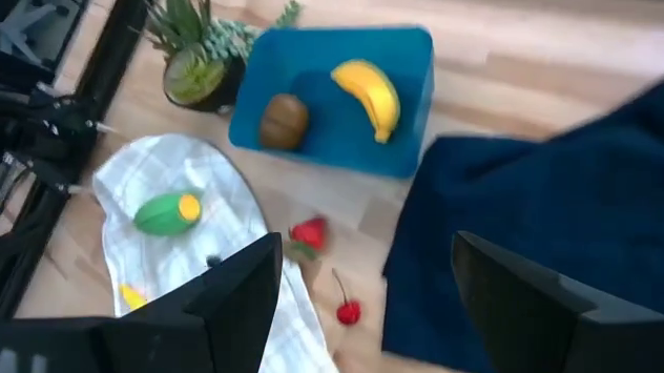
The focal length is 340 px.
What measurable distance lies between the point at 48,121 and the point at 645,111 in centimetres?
70.3

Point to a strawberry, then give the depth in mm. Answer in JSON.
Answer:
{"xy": [309, 233], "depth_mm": 331}

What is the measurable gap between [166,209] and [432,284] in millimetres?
283

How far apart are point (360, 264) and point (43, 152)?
1.632 feet

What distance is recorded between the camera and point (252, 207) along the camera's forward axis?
1.258 ft

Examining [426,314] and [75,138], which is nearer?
[426,314]

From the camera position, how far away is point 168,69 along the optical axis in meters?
0.388

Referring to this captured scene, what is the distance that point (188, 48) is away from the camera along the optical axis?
0.374m

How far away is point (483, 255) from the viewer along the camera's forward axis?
8.5cm

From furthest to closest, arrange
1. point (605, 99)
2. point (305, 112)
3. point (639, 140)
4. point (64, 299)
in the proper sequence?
point (64, 299), point (305, 112), point (605, 99), point (639, 140)

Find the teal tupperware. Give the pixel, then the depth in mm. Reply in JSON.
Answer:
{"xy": [323, 145], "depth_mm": 375}

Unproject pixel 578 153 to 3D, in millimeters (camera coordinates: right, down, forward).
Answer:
(184, -24, 249)

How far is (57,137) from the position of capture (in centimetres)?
51.1

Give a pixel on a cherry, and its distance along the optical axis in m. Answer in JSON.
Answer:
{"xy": [348, 311], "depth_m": 0.317}

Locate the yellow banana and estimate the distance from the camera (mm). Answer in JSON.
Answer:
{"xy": [370, 92], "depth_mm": 322}

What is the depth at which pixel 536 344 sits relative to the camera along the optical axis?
2.62 inches

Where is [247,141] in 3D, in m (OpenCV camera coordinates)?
(-0.087, -0.047, 0.354)

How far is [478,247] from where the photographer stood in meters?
0.089

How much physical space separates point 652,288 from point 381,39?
283 millimetres

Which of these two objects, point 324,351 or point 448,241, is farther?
point 324,351

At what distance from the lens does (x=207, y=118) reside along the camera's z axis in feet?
1.494
